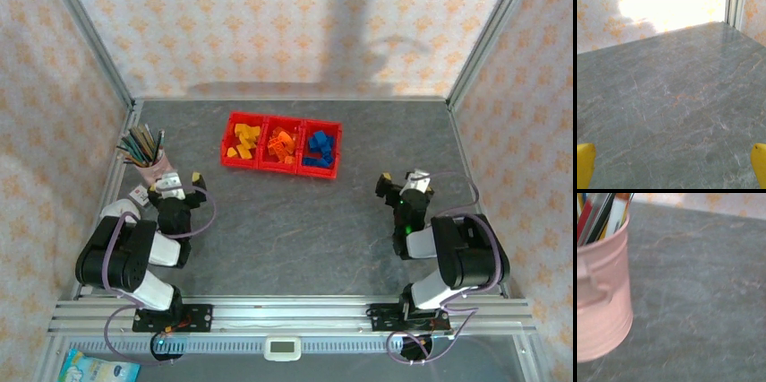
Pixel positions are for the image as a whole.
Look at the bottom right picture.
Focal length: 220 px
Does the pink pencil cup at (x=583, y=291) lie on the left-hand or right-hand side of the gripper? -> Left!
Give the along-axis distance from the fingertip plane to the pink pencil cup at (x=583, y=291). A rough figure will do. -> 6 centimeters in the pointing direction.
